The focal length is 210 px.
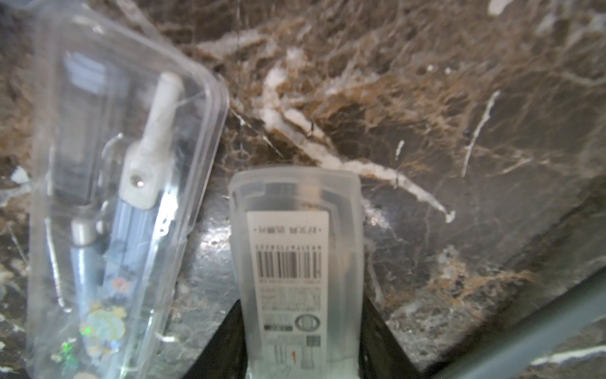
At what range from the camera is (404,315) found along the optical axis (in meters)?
0.098

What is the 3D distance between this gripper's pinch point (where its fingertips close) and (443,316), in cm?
6.5

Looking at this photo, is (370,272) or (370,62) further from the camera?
(370,272)

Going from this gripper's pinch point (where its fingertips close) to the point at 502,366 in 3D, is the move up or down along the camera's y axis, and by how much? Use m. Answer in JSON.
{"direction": "down", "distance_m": 0.019}

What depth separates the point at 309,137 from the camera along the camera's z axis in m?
0.074

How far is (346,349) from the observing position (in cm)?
7.8

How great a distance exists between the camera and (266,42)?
66 millimetres

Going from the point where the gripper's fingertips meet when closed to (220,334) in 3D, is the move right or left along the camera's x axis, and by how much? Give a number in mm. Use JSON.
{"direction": "left", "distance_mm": 28}

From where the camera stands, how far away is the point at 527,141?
0.074m

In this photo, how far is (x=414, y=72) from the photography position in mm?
68

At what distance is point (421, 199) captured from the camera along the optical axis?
0.081 metres

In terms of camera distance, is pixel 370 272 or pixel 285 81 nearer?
pixel 285 81

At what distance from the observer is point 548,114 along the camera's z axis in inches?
2.82

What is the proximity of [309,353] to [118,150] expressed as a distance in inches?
3.54

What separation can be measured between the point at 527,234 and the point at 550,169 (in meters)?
0.025

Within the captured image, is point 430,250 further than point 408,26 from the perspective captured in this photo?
Yes

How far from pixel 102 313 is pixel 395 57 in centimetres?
13.3

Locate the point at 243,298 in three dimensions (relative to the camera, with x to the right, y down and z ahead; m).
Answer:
(-0.020, 0.035, 0.072)

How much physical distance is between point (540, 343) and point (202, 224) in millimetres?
139

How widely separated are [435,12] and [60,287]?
156 millimetres

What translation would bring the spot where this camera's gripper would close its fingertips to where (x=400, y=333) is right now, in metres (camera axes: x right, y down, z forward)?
(0.046, 0.014, 0.006)

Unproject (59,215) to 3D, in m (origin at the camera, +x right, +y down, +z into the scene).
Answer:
(-0.084, 0.009, 0.073)

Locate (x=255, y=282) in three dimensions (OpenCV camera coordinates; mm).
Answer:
(-15, 29, 69)

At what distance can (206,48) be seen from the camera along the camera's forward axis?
2.61 inches

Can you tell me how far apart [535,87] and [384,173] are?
2.11 inches
